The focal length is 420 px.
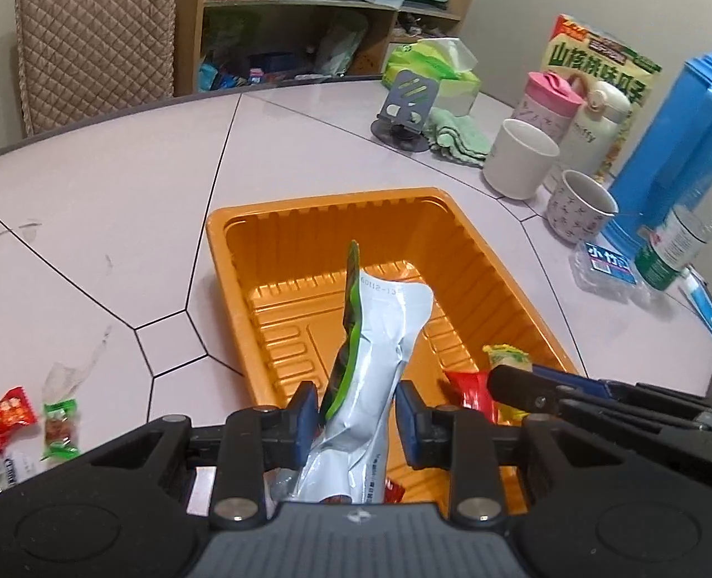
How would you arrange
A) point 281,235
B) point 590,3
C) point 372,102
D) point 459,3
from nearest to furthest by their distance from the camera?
point 281,235 → point 372,102 → point 590,3 → point 459,3

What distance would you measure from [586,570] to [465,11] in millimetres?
1519

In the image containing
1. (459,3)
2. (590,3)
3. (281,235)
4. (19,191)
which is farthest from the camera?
(459,3)

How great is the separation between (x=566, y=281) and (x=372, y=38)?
1.05 metres

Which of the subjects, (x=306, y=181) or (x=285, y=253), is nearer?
(x=285, y=253)

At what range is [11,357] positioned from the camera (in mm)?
237

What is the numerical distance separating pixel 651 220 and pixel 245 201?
514 millimetres

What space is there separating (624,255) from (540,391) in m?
0.46

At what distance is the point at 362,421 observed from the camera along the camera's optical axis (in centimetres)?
14.4

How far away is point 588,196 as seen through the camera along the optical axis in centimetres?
48.8

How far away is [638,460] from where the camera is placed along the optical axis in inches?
2.51

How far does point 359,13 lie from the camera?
1.09 metres

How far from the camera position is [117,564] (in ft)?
0.14

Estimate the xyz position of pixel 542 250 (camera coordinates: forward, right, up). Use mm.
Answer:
(466, 226, 47)

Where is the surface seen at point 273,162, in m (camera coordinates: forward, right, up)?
(0.451, -0.094, 0.144)

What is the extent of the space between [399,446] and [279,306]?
5.57 inches

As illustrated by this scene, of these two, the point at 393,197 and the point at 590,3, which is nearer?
the point at 393,197

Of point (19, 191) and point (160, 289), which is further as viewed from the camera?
point (19, 191)

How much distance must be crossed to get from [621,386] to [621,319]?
307mm

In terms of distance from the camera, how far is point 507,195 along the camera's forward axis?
20.10 inches

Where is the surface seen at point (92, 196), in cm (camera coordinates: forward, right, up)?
(35.8, -27.2, 9.6)

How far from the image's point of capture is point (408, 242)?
380mm

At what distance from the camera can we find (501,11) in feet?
3.47
